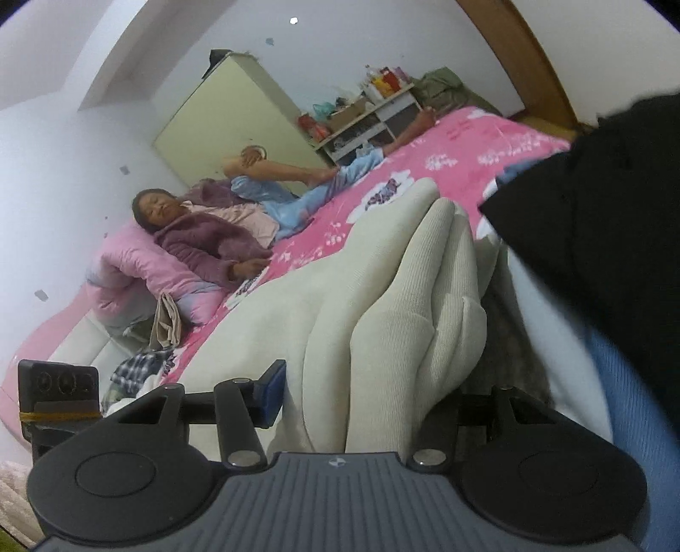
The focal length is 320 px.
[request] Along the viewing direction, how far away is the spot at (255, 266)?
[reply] 1.01 metres.
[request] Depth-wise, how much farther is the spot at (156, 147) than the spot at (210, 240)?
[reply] 0.88 metres.
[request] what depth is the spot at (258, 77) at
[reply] 1.85 metres.
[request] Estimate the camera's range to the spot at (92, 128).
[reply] 1.68 metres.
